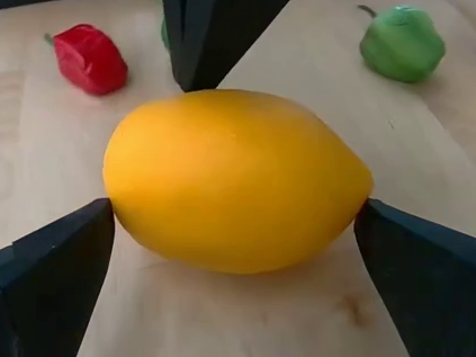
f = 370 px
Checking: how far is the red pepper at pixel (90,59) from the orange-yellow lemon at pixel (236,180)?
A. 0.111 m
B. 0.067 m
A

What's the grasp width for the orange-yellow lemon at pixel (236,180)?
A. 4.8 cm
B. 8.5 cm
A

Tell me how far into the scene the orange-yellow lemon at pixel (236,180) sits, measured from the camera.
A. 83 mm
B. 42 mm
A

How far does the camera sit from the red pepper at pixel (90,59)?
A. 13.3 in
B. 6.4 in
B

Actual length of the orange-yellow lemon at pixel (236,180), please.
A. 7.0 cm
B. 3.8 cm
A

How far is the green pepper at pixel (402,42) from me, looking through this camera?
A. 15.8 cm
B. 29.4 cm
A

